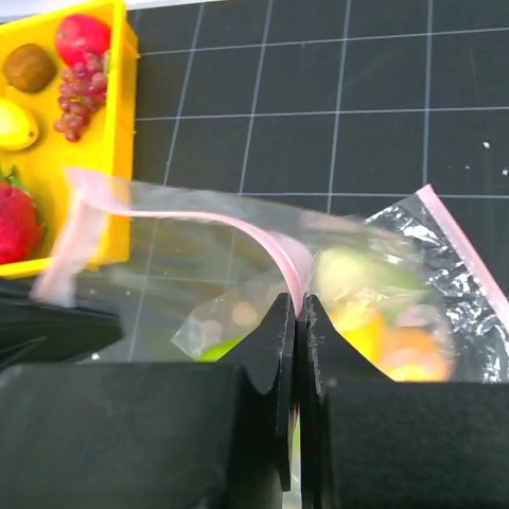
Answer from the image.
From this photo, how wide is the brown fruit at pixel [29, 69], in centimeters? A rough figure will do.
7 centimeters
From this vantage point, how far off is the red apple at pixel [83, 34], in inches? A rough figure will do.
21 inches
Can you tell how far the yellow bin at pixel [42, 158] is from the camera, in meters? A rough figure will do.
0.57 meters
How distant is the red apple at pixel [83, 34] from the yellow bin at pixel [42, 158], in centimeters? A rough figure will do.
17 centimeters
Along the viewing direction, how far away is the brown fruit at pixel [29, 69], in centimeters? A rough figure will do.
57 centimeters
